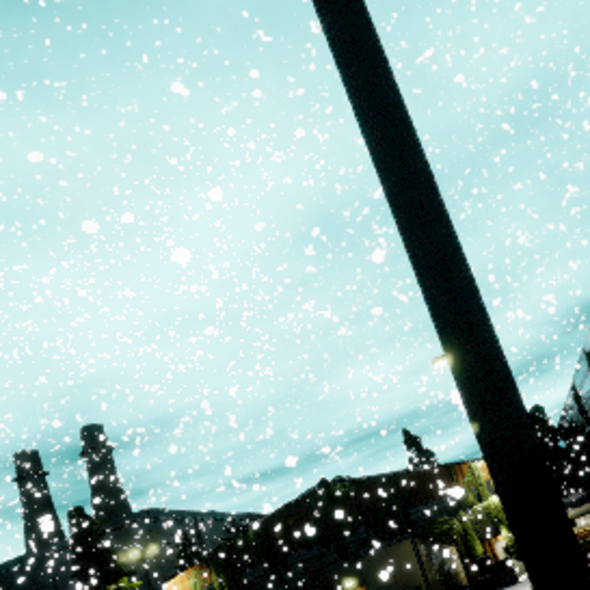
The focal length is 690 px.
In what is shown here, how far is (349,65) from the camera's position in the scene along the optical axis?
262 centimetres

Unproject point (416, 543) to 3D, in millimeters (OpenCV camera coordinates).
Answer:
(5328, 10907, 28735)

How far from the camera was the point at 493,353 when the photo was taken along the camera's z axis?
6.95 ft

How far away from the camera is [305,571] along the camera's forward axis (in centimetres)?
4450

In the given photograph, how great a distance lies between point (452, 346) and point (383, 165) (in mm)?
692

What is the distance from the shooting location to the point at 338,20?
2.70 m

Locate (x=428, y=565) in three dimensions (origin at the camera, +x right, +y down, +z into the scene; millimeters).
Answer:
(6113, 12332, 29656)

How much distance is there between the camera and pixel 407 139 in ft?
8.06

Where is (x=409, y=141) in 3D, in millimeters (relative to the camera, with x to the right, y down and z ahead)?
(417, -517, 2451)

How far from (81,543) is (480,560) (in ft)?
89.6

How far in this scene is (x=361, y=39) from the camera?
264 cm

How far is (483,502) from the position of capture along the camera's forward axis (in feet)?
139

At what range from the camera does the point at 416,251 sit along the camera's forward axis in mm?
2313

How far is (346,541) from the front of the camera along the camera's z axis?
44.5m
